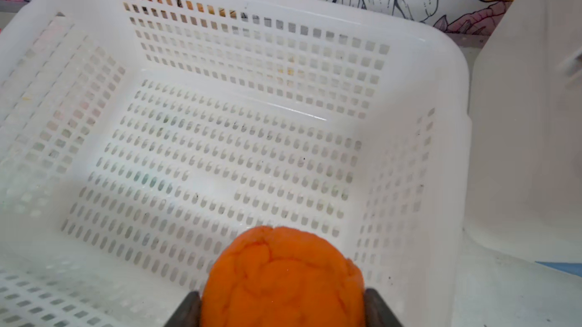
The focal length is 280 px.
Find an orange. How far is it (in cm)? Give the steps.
Location: (283, 314)
Edge pixels: (202, 304), (363, 304)
Size in pixels = 363 - 202 = 161 px
Actual size ~ 4.8 cm
Distance from the camera = focal length * actual size / size in pixels = 280 * 4.8 / 161 = 8.3 cm
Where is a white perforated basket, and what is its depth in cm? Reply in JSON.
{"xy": [171, 110], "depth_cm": 31.6}
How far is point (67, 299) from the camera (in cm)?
20.2
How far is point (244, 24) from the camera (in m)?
0.25
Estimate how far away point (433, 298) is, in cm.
14.3
